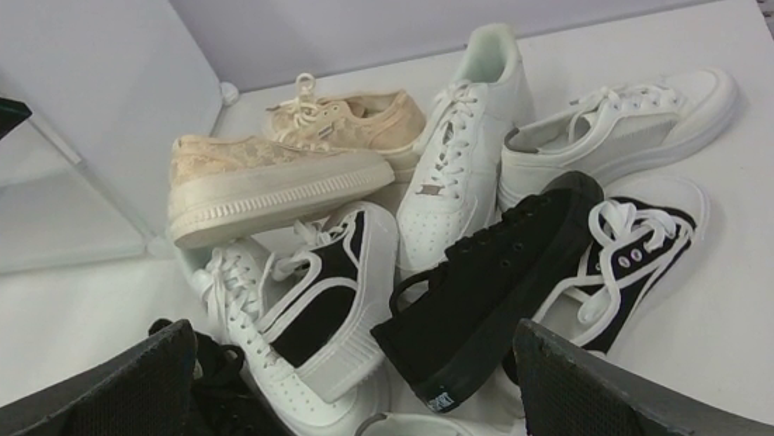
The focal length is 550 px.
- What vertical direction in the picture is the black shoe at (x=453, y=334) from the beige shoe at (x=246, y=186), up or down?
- Down.
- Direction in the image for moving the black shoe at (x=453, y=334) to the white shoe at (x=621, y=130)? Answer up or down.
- Up.
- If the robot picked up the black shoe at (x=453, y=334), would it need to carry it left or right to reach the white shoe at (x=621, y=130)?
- Right.
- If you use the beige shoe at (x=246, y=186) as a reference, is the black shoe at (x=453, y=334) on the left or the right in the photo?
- Right.
